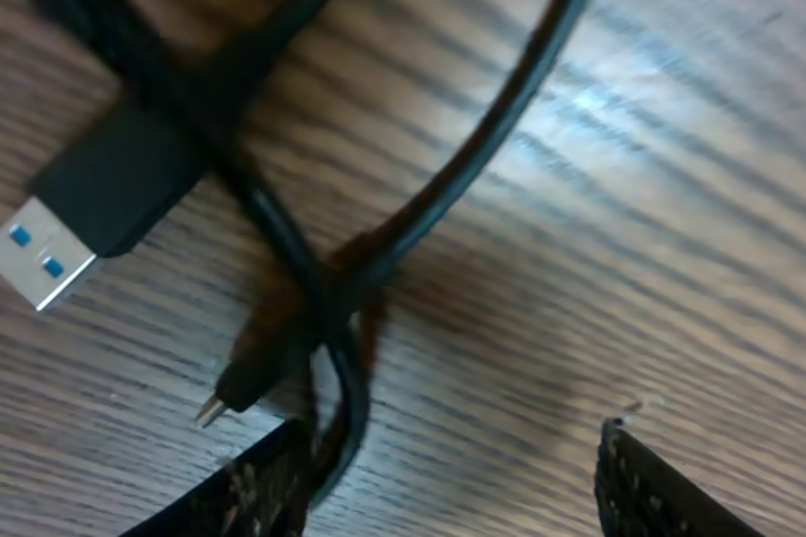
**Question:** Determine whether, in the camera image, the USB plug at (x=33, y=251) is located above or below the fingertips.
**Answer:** above

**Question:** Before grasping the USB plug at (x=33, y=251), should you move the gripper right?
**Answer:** nope

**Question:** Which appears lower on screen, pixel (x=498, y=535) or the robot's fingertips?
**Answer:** pixel (x=498, y=535)

